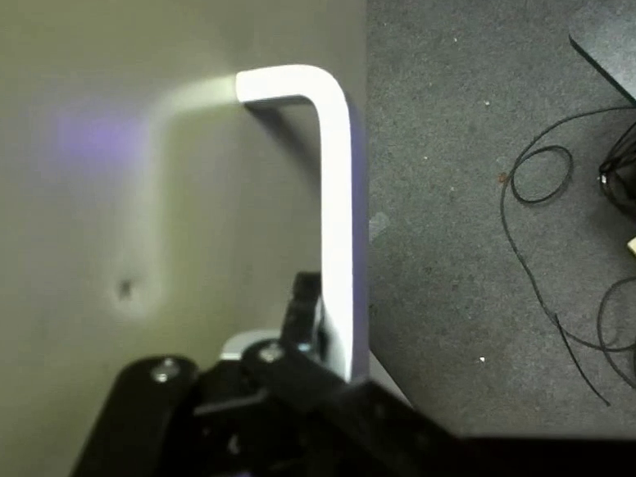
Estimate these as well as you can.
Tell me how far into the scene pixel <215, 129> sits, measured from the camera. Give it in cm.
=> I'd estimate 17.5 centimetres.
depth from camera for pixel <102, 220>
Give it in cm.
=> That's 14.6 centimetres.
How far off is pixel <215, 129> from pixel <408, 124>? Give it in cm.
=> Roughly 116.6 centimetres in a straight line.
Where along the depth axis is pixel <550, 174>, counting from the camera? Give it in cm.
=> Around 116.3 centimetres.
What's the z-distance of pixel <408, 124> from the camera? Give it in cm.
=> It's about 129.9 centimetres away.
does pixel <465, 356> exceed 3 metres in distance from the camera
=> No
